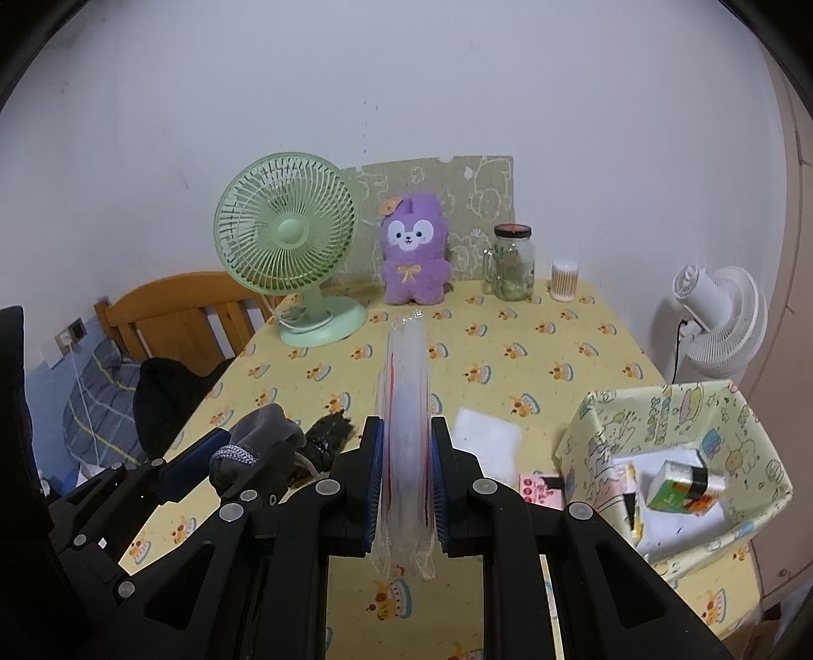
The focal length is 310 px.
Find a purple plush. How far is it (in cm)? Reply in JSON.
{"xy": [416, 271], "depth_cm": 57.3}
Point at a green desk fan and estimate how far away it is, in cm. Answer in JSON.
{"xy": [286, 219], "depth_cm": 37.2}
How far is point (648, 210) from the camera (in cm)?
51.9
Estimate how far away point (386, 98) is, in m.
0.481
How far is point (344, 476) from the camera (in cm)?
8.6
